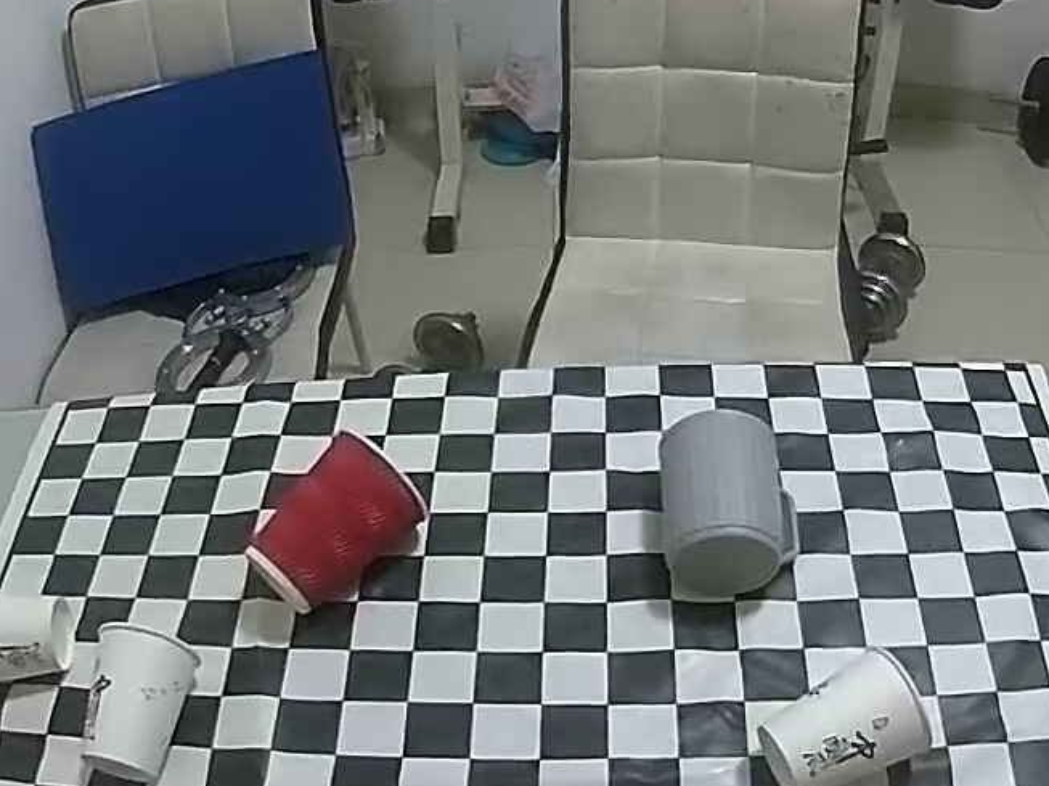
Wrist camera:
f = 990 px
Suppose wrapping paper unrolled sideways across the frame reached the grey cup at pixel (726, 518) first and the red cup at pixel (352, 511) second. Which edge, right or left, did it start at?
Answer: right
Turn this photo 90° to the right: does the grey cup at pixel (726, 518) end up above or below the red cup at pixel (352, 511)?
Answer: below
